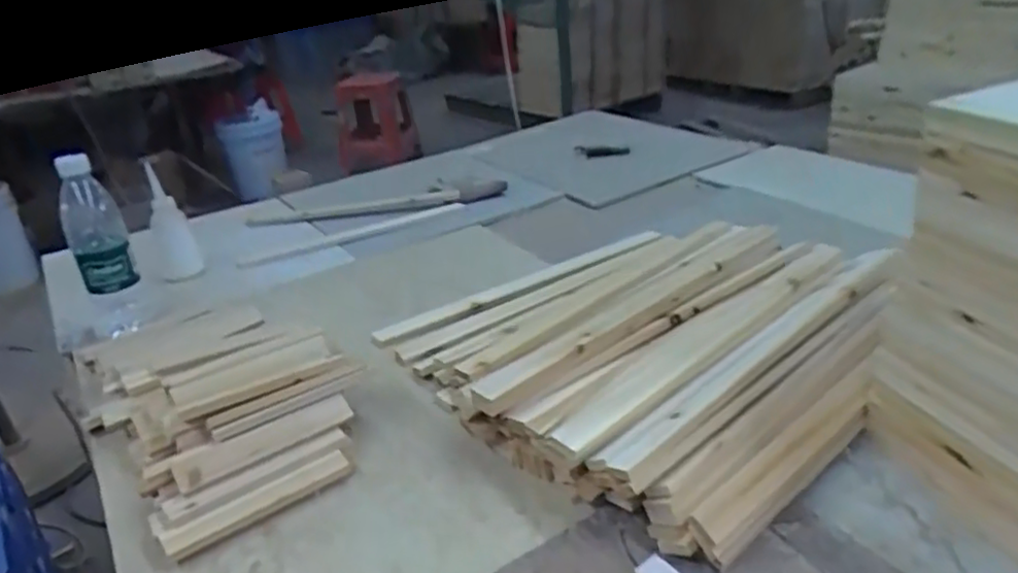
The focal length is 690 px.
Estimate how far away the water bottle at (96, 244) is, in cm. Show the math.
Opposite edges: (70, 154), (129, 330)
True span: about 23.2 cm
Span in pixels = sqrt((129 - 70)^2 + (330 - 154)^2) = 186 px
Depth = focal length * true span / span in pixels = 690 * 23.2 / 186 = 86.1 cm
